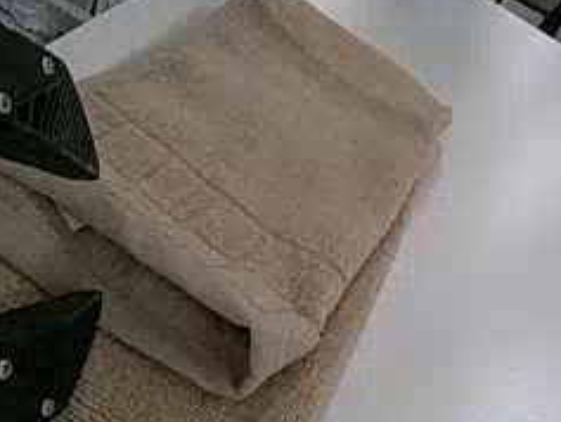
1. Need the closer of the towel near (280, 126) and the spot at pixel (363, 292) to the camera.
The spot at pixel (363, 292)
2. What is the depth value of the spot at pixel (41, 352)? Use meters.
Roughly 0.146 meters
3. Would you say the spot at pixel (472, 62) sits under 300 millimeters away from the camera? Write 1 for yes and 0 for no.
0
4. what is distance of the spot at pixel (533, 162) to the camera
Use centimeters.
Roughly 42.6 centimeters
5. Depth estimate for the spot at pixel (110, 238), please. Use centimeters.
Roughly 21.3 centimeters
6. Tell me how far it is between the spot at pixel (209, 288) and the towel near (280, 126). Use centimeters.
Roughly 13.1 centimeters
